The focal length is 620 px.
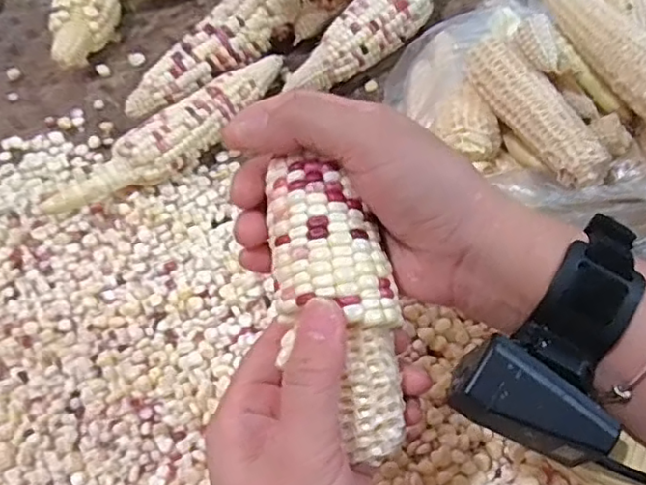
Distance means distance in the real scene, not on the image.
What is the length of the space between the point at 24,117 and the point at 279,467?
0.501 m

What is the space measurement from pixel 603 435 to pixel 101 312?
1.178ft

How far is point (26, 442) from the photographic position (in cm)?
44.0

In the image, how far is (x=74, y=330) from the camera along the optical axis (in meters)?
0.476

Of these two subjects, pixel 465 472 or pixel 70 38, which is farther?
pixel 70 38

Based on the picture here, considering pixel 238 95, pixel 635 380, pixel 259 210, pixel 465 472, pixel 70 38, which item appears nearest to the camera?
pixel 635 380

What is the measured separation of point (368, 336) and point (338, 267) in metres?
0.030

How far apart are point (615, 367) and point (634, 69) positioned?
0.568 ft

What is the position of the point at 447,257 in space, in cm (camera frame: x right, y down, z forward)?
(5.3, 0.7, 25.5)

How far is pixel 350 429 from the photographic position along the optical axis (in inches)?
9.58

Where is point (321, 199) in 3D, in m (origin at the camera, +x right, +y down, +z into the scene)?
(0.002, -0.016, 0.260)

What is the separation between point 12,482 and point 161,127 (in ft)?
0.870

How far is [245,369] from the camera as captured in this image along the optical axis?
0.884 feet

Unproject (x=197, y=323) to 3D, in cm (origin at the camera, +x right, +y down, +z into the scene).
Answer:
(-8.0, 5.7, 45.1)

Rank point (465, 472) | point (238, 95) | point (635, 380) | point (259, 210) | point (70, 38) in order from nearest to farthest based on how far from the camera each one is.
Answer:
point (635, 380) → point (259, 210) → point (465, 472) → point (238, 95) → point (70, 38)

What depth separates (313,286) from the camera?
249 mm

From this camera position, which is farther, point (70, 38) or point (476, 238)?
point (70, 38)

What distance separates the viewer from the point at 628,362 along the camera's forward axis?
23.9 centimetres

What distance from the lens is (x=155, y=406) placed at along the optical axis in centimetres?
42.1

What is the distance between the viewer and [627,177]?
1.131 ft

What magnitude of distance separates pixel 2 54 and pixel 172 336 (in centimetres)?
37.6

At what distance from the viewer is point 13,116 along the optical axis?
2.063 feet

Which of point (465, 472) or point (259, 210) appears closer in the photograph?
point (259, 210)
